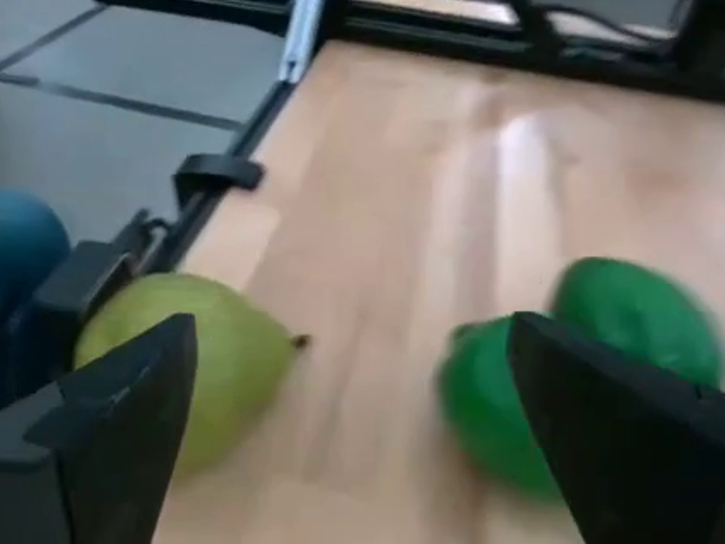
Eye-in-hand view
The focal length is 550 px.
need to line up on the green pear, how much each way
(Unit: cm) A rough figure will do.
3 cm left and 6 cm down
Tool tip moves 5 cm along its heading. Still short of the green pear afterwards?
yes
